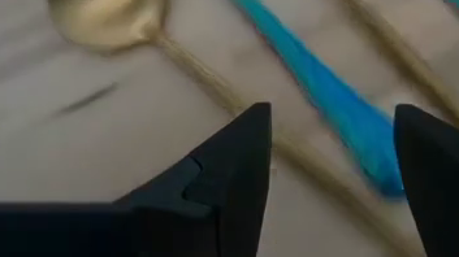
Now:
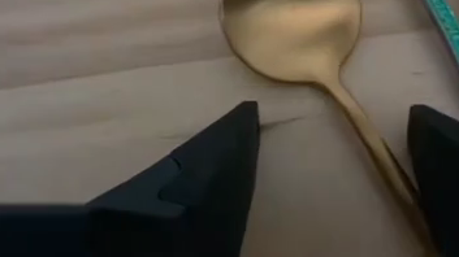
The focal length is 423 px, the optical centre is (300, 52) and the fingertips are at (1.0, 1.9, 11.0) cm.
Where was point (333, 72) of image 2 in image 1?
[157, 31]
